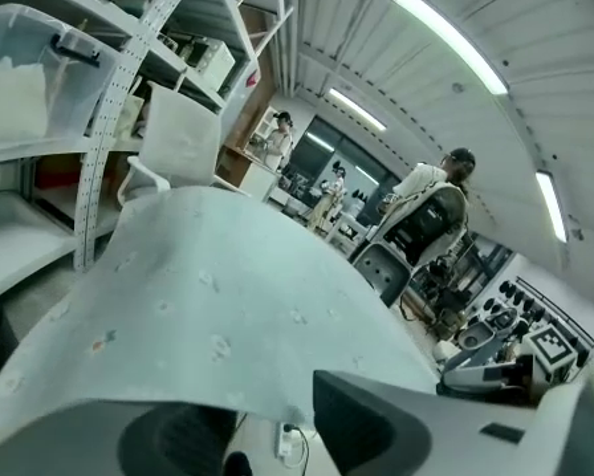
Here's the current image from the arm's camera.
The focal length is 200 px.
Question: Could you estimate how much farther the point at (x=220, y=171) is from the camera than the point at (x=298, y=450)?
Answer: about 239.8cm

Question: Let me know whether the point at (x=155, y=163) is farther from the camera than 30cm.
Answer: yes

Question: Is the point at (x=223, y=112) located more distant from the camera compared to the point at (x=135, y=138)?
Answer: yes

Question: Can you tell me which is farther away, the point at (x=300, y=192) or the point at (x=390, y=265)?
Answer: the point at (x=300, y=192)

